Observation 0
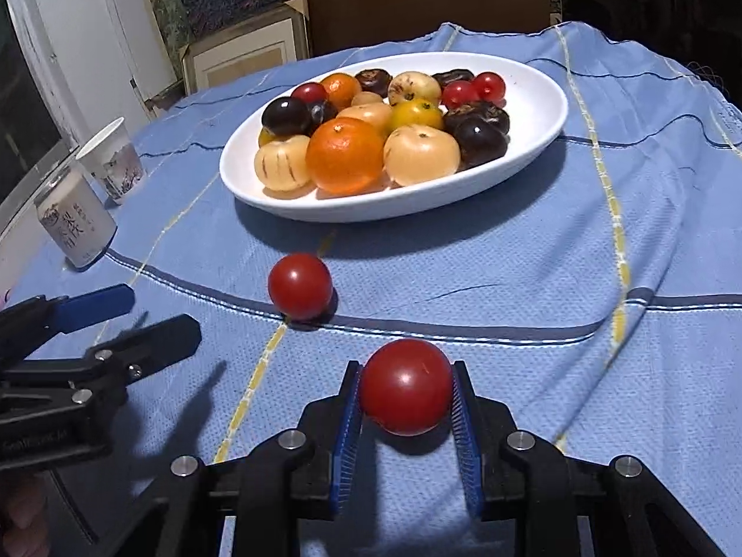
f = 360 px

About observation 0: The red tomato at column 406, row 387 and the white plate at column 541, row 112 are 0.22 meters apart.
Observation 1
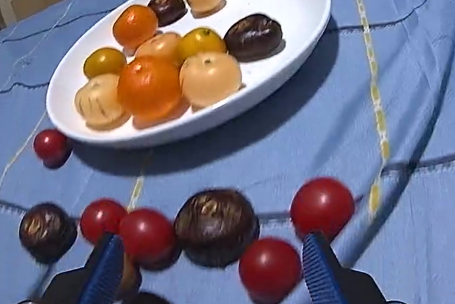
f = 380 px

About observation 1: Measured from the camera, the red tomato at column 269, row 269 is 0.15 meters away.
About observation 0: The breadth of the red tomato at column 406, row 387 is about 0.03 meters.
